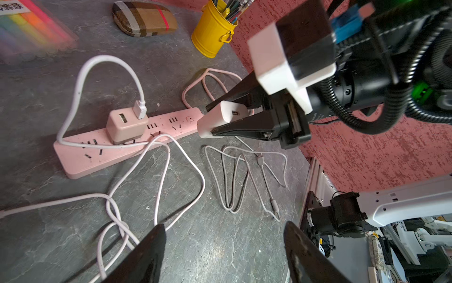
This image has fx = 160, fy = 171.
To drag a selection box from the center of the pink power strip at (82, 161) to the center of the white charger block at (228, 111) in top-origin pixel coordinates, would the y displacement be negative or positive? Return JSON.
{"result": "negative"}
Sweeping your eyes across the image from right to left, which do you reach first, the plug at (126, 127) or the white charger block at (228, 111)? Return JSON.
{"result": "the white charger block"}
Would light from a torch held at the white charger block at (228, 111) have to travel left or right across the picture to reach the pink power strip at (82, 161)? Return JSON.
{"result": "left"}
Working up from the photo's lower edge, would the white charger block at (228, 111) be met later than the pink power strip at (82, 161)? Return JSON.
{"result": "yes"}
